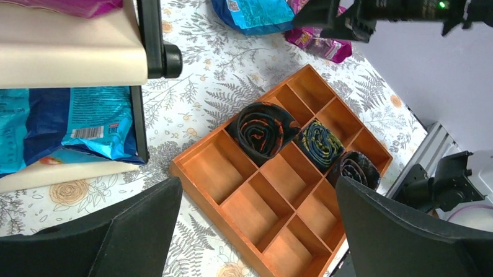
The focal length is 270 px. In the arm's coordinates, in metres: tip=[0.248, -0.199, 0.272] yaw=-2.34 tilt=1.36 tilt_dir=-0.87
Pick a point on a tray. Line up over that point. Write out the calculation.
Tray: pixel (269, 204)
Going straight down, the gripper lands at: (183, 238)
Gap right in the picture ≈ 0.127 m
Gap up in the picture ≈ 0.057 m
Picture right, in the arm's axes = (cos(yaw), sin(yaw)) = (cos(-2.34), sin(-2.34)) = (-0.696, -0.718)
Picture up, in the arm's axes = (-sin(yaw), cos(yaw)) = (0.718, -0.696)
Move = gap right × picture right + gap up × picture up = 0.127 × (-0.696, -0.718) + 0.057 × (0.718, -0.696) = (-0.047, -0.131) m
New position = tip + move = (0.248, -0.199) + (-0.047, -0.131) = (0.201, -0.330) m
Length of the move = √((-0.047)² + (-0.131)²) = 0.139 m
Already lined up (within 0.02 m)? 0.139 ≥ 0.02, so no
